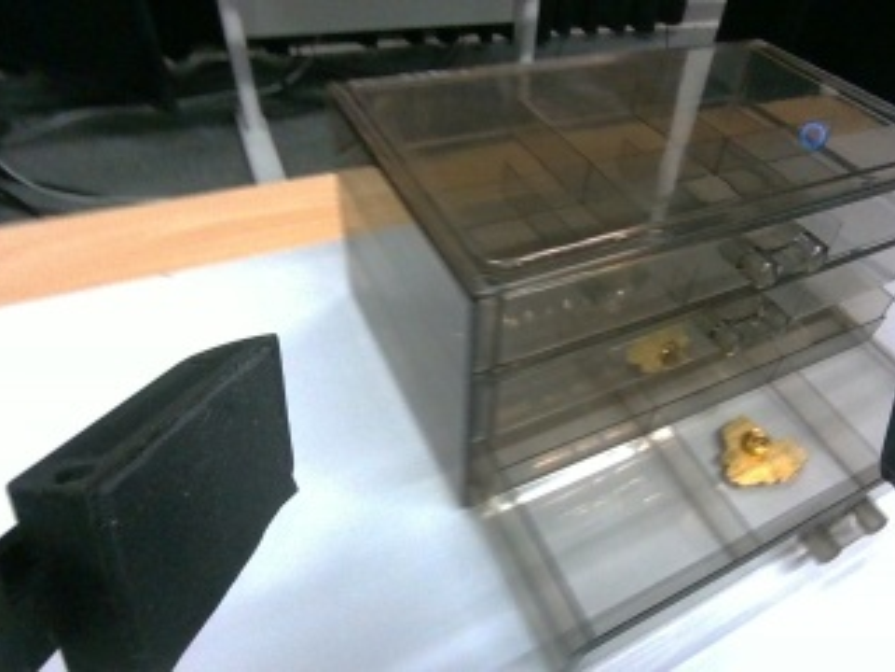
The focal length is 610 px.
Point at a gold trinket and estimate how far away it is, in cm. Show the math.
Location: (762, 455)
Endpoints: (761, 431), (765, 486)
Span in the image = sqrt((765 - 761)^2 + (486 - 431)^2) = 55 px
Real span: about 2.3 cm
Distance = focal length * real span / span in the image = 610 * 2.3 / 55 = 25.5 cm
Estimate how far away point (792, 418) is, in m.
0.270
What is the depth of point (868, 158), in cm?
23.6
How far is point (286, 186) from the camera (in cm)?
38.3
